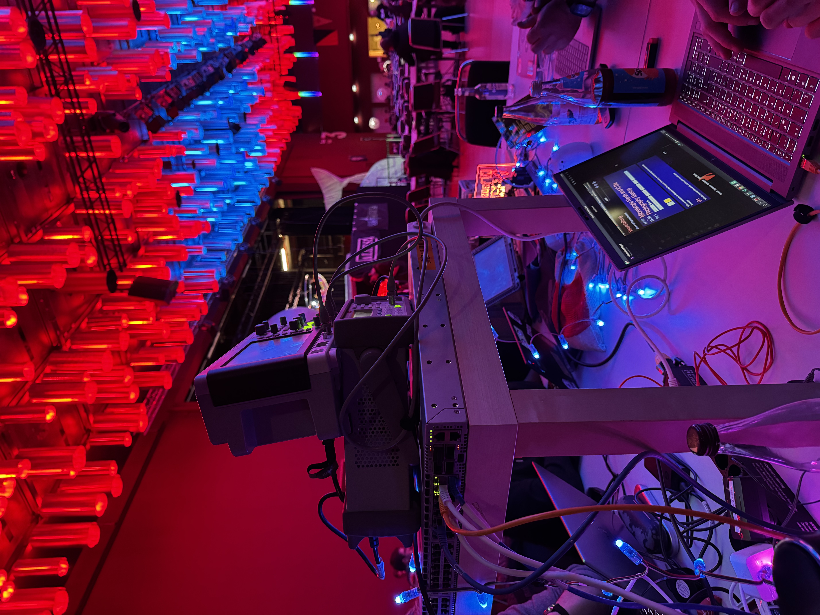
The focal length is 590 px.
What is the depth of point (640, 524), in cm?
104.9
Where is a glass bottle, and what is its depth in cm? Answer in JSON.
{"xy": [612, 88], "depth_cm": 99.5}
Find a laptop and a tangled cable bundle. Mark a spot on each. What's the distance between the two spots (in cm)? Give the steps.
Laptop: pixel (594, 534), depth ≈ 102.2 cm
Tangled cable bundle: pixel (737, 351), depth ≈ 89.2 cm
Gap in the image plane ≈ 37.2 cm
Depth gap = 102.2 - 89.2 = 13.0 cm
Straight-line distance = √(gap in the image plane² + depth gap²) = √(37.2² + 13.0²) = 39.4 cm
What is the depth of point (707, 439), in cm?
56.9
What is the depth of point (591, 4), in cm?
124.9
